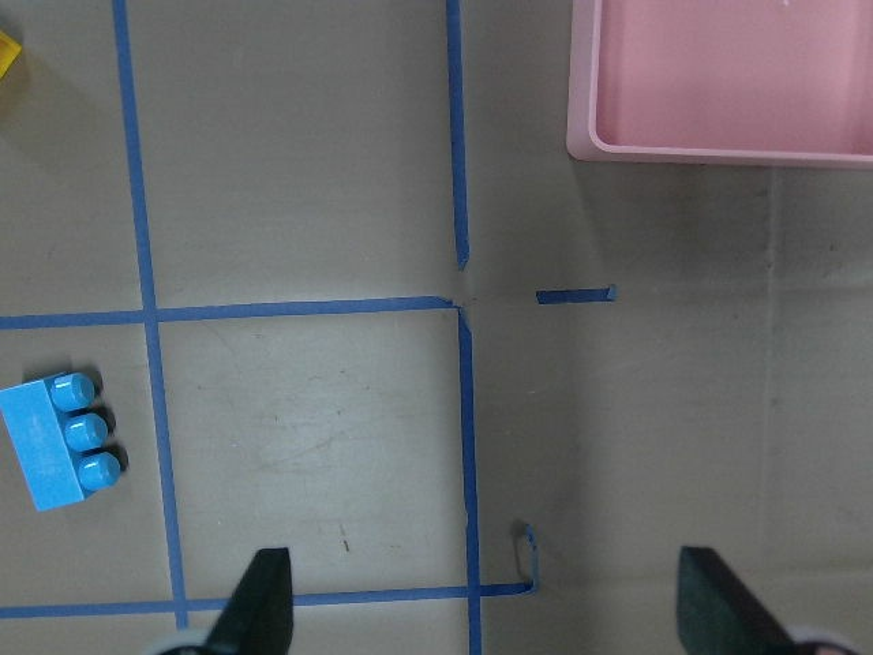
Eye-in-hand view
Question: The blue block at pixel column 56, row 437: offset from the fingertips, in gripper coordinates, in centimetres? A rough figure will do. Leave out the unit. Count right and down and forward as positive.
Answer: (-30, 6, 30)

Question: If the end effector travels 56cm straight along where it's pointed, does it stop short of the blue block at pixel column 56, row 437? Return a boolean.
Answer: false

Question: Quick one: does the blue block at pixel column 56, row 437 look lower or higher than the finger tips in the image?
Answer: higher

